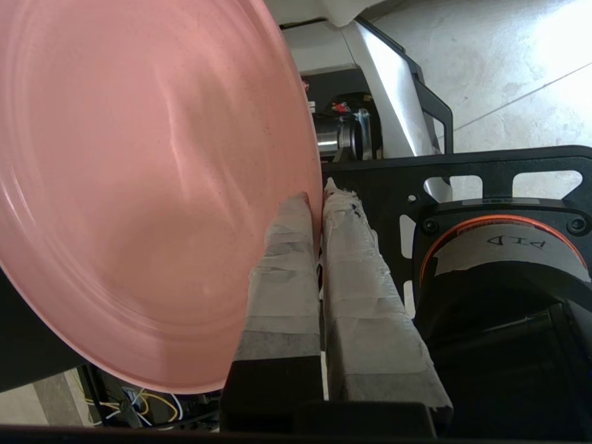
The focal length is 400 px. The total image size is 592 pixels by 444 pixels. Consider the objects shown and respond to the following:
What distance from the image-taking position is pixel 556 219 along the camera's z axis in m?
0.26

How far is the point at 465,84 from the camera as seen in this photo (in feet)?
2.99

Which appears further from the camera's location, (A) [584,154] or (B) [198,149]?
(A) [584,154]

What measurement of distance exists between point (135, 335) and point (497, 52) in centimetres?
94.6

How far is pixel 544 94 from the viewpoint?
0.86 metres

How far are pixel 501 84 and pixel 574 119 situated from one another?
0.551 feet

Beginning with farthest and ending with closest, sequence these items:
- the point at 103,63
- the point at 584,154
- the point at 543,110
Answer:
the point at 543,110 > the point at 584,154 > the point at 103,63

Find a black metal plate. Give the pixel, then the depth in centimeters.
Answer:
[497, 175], 25.9 centimeters

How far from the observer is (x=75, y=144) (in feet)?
0.63

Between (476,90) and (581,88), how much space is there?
0.654 feet

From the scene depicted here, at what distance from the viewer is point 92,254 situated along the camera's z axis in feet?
0.66

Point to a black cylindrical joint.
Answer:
[504, 258]

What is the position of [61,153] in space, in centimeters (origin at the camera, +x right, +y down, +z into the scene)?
(-11.6, -3.4, 19.2)

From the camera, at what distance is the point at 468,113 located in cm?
93.1

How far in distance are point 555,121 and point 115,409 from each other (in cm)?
99.5

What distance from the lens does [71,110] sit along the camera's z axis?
186 millimetres

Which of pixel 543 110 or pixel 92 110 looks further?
pixel 543 110

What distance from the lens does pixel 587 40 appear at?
2.626ft

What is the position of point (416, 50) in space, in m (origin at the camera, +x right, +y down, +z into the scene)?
(0.278, -0.397, 0.920)
